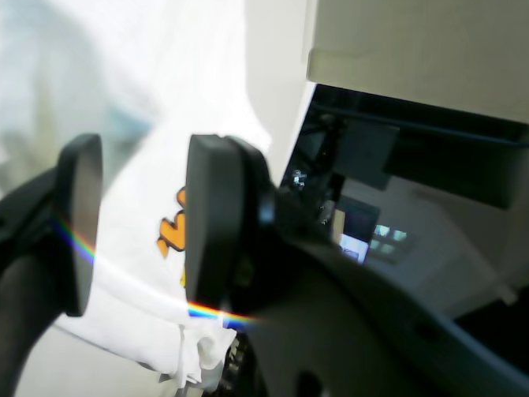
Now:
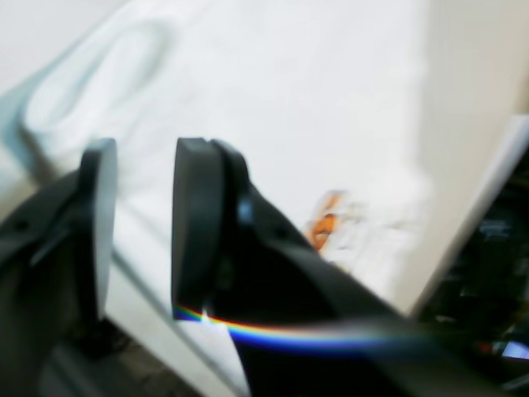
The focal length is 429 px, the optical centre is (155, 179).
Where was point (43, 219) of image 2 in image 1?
on the gripper
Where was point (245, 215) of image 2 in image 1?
on the gripper
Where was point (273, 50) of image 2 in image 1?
out of view
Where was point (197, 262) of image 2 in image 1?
on the gripper
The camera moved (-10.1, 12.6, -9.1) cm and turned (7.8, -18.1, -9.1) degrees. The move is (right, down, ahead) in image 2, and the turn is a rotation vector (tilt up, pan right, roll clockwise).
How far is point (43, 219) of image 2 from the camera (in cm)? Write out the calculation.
Match in image 1: it moves with the camera, so can't triangulate
Depth by eye ≈ 8.8 cm
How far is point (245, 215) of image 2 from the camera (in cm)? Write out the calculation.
Match in image 1: it moves with the camera, so can't triangulate
Depth by eye ≈ 8.8 cm
